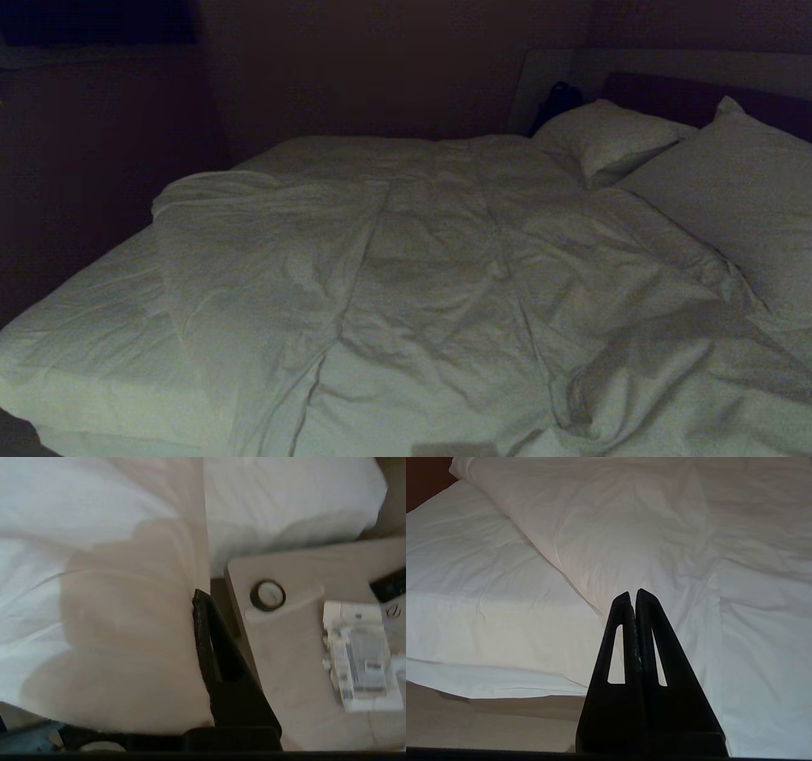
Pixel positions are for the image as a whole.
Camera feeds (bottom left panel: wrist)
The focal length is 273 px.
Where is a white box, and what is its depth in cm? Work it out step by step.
Pixel: (361, 655)
Opposite edges: (345, 602), (371, 711)
Apparent size = sqrt((371 - 345)**2 + (711 - 602)**2) = 112 px
Real size ~ 18.7 cm
Depth = focal length * real size / apparent size = 273 * 18.7 / 112 = 45.6 cm
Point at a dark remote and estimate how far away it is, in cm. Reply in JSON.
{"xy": [403, 579], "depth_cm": 53.6}
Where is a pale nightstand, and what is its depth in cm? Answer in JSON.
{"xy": [297, 659], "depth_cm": 45.5}
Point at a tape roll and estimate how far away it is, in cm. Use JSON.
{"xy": [267, 594], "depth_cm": 46.0}
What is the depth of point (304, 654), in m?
0.460
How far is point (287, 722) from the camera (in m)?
0.426
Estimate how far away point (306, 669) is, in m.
0.453
